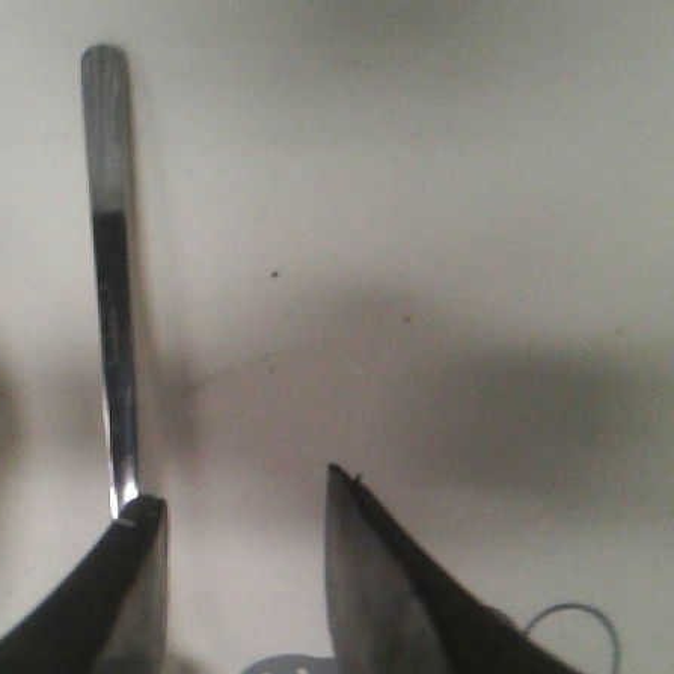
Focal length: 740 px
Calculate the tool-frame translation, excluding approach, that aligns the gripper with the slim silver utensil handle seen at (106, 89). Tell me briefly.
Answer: Move the gripper 0.031 metres left and 0.066 metres up.
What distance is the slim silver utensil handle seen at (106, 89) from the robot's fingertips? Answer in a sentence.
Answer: Distance from the claw tips to the slim silver utensil handle seen at (106, 89) is estimated at 0.100 metres.
